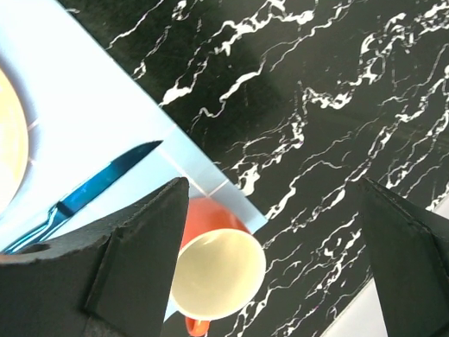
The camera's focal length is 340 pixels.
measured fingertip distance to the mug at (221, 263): 20.7 centimetres
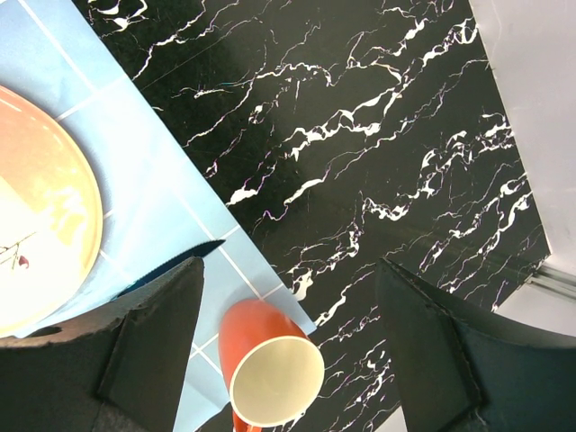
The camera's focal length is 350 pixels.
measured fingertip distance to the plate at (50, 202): 23.6 centimetres
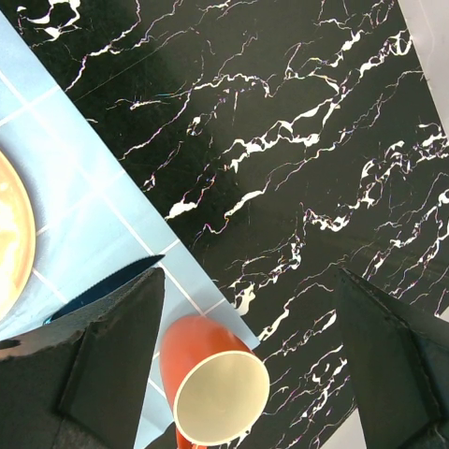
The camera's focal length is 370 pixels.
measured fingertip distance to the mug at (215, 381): 23.2 centimetres
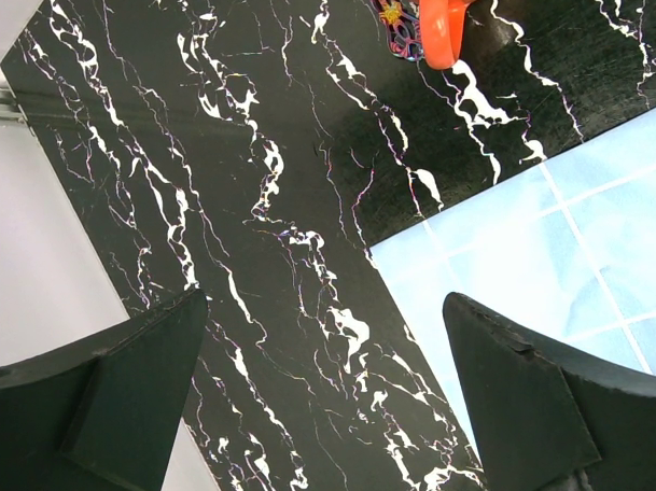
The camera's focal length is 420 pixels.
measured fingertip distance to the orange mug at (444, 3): 14.4 centimetres
